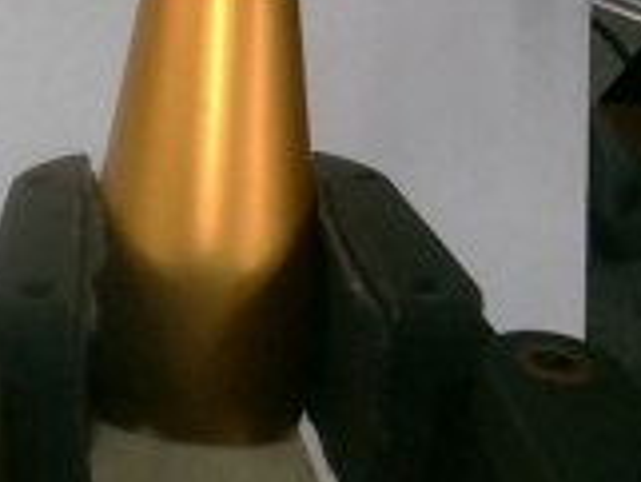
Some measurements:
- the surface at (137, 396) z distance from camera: 2.9 inches
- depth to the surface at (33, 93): 7.8 inches
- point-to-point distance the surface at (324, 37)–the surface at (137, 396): 7.2 inches
